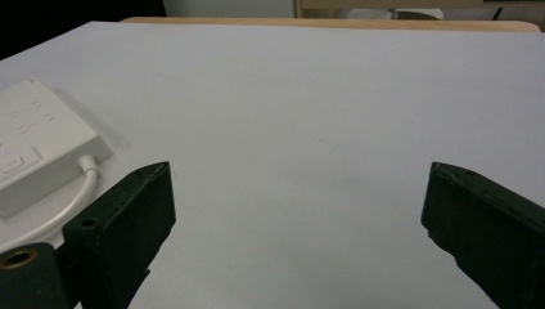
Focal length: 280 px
Looking through the camera, the strip at (32, 148) is about 23.0 centimeters away.
Looking through the camera, the spot at pixel (215, 106) is about 28.5 centimeters away.
Looking through the camera, the spot at pixel (534, 168) is about 17.7 centimeters away.
Looking through the camera, the spot at pixel (472, 155) is about 19.2 centimeters away.
Looking through the camera, the spot at pixel (106, 41) is about 49.8 centimeters away.
